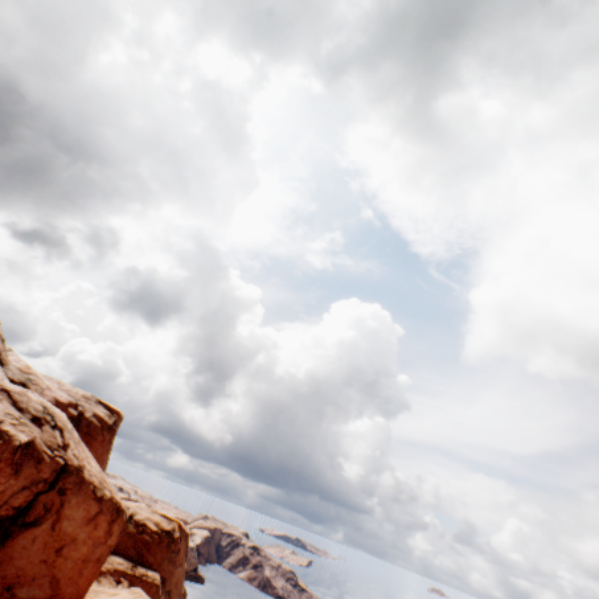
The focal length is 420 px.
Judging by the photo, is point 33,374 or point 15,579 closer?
point 15,579

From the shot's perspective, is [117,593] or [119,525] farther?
[117,593]

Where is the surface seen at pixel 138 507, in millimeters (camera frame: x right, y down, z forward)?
(-19642, 24652, 52350)

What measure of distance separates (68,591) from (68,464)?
7.88m

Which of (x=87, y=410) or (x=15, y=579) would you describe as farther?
(x=87, y=410)

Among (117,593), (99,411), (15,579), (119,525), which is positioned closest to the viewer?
(15,579)

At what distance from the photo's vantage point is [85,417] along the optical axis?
123 ft

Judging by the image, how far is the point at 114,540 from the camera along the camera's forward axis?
1274 inches

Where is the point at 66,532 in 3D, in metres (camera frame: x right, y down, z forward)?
(-15.47, 15.16, 28.68)

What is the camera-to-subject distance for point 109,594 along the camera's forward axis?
1356 inches

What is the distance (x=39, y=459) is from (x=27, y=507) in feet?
9.99

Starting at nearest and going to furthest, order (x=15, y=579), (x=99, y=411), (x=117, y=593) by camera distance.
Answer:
(x=15, y=579)
(x=117, y=593)
(x=99, y=411)

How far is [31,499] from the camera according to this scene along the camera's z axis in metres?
26.2

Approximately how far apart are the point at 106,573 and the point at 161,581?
798cm

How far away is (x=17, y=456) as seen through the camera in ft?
83.1

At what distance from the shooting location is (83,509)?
98.0 ft

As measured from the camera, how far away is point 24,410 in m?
28.4

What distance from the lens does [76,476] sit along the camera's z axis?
29.5m

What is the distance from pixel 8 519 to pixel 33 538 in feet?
7.18

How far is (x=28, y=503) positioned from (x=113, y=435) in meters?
13.6

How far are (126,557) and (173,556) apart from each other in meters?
6.33

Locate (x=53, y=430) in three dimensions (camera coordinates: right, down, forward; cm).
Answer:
(-1714, 890, 2955)

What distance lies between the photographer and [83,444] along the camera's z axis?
115ft
